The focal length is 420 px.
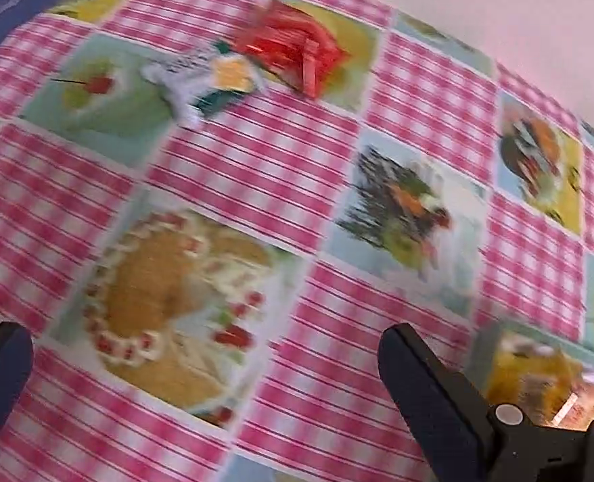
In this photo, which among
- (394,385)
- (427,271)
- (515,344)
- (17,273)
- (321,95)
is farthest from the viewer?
(321,95)

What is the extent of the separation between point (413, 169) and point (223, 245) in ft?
0.532

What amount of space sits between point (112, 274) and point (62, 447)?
0.110 m

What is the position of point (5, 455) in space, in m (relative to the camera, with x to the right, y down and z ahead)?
(-0.156, 0.130, 0.171)

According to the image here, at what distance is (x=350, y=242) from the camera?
10.98 inches

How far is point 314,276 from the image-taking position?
263mm

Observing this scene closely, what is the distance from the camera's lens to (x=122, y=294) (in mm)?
230

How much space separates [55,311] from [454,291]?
0.869 ft

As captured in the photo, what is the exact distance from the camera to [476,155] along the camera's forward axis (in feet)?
1.116

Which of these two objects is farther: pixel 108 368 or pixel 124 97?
pixel 124 97

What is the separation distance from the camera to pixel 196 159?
0.279 metres

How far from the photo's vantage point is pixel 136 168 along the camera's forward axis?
26.6cm

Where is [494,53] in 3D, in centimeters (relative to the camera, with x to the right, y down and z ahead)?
(23.0, -19.6, 39.0)

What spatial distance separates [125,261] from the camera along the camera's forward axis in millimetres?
238

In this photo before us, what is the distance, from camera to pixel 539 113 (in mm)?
379

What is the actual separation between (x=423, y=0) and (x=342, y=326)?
340mm

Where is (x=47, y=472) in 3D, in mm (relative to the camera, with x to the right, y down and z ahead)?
(-130, 136, 175)

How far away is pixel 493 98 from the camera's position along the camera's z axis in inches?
14.52

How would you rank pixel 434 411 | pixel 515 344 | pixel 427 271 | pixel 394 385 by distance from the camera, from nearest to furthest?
pixel 434 411
pixel 394 385
pixel 515 344
pixel 427 271

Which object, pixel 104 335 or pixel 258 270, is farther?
pixel 258 270

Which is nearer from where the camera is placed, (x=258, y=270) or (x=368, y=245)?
(x=258, y=270)

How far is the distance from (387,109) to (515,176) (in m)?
0.137

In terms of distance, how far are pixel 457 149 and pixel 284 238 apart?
0.181 meters
